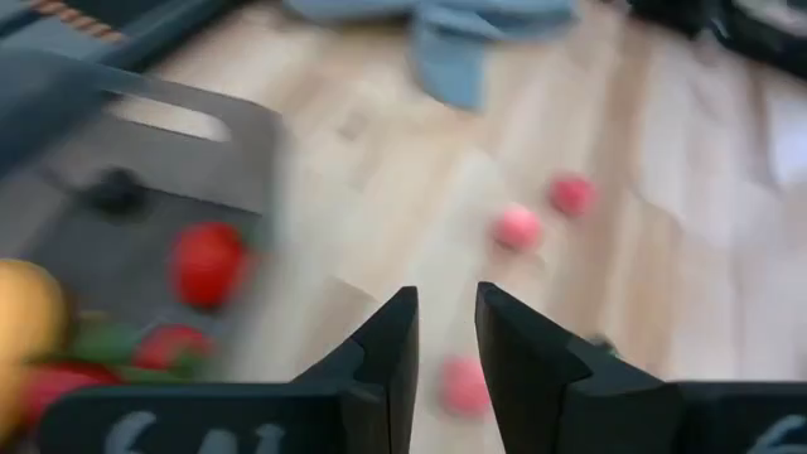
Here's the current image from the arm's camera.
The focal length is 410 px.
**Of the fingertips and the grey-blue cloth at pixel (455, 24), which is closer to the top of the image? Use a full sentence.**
The grey-blue cloth at pixel (455, 24) is closer to the top edge than the fingertips.

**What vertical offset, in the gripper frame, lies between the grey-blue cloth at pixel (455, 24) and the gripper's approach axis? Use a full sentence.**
In the tool frame, the grey-blue cloth's up/down displacement from the approach line is 4.1 in up.

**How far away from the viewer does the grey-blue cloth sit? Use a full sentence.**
Relative to the camera, the grey-blue cloth sits at a depth of 13.7 in.

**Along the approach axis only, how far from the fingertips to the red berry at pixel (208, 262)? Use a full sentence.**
The forward distance from the fingertips along the gripper's pointing direction to the red berry at pixel (208, 262) is 3.2 in.

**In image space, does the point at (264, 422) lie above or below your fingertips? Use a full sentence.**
In the image, the point at (264, 422) is below the fingertips.

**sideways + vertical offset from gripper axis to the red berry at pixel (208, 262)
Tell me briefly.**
You'd move 4.2 in left and 1.0 in down.

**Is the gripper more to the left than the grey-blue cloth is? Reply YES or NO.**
YES

